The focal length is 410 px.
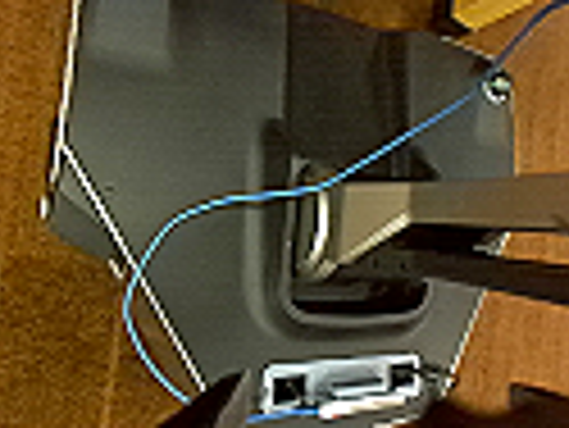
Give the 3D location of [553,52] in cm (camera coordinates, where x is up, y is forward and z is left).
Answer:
(46.6, 115.0, -77.2)

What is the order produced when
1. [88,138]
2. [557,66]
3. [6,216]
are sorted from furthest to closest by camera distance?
[557,66] → [6,216] → [88,138]

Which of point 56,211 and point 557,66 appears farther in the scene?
point 557,66

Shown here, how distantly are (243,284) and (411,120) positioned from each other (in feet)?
1.11

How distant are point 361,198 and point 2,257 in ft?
1.88

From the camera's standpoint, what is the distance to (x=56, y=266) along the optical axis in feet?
2.20

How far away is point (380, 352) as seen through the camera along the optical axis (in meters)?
0.51

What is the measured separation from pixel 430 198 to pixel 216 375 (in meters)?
0.28

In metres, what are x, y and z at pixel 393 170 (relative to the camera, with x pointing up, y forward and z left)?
(0.060, 0.568, -0.152)

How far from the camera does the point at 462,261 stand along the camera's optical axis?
288mm

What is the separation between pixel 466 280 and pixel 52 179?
0.37m

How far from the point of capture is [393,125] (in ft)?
1.93

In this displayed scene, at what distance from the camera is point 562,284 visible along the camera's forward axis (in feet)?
0.75

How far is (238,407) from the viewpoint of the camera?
4.70 inches

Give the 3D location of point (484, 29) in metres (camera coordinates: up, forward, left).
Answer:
(0.474, 1.035, -0.514)

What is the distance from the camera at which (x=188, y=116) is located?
0.44 m

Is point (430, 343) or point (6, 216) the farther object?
point (6, 216)

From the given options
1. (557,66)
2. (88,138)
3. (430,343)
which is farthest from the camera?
(557,66)

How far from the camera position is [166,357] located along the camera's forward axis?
0.50 m

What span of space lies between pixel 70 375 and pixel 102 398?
6.5 cm

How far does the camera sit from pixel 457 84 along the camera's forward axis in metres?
0.62

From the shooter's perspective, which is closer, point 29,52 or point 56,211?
point 56,211

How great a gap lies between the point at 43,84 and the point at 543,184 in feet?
2.30
